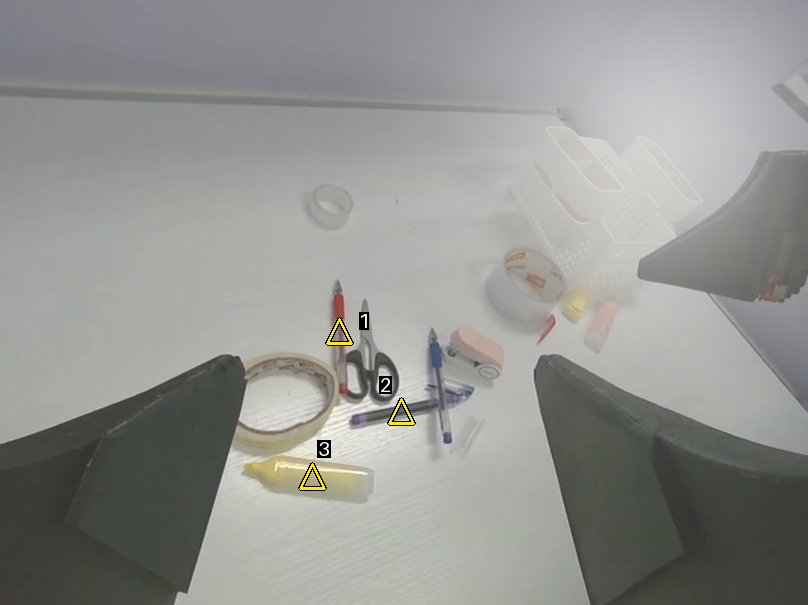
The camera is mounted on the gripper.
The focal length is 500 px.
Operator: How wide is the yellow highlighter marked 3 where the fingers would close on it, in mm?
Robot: Approximately 28 mm
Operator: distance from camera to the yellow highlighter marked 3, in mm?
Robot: Approximately 386 mm
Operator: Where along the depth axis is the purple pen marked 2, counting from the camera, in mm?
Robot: Approximately 454 mm
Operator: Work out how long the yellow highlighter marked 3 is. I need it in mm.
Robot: Approximately 102 mm
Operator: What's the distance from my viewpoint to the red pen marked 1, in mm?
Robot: Approximately 480 mm
